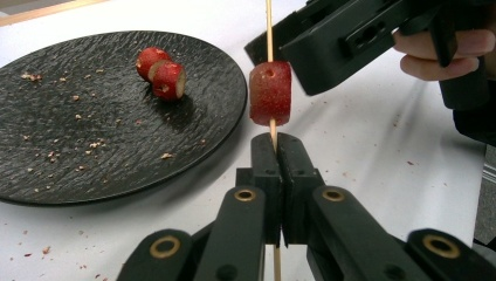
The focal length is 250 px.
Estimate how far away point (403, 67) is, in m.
0.179
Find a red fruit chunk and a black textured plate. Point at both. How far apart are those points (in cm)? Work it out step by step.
Red fruit chunk: at (270, 73), depth ≈ 9.9 cm
Black textured plate: at (84, 145), depth ≈ 17.5 cm
Difference in the image plane ≈ 12.6 cm
Depth difference = 17.5 − 9.9 = 7.6 cm
Straight-line distance = √(difference in the image plane² + depth difference²) = √(12.6² + 7.6²) = 14.7 cm
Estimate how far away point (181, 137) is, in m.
0.180
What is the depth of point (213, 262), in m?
0.050
